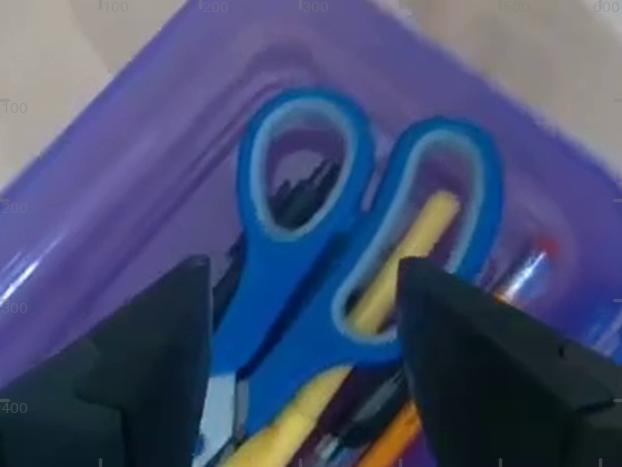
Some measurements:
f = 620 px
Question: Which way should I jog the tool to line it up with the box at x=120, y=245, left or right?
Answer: Left

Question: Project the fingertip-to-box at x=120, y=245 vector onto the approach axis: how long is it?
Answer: 8.3 cm

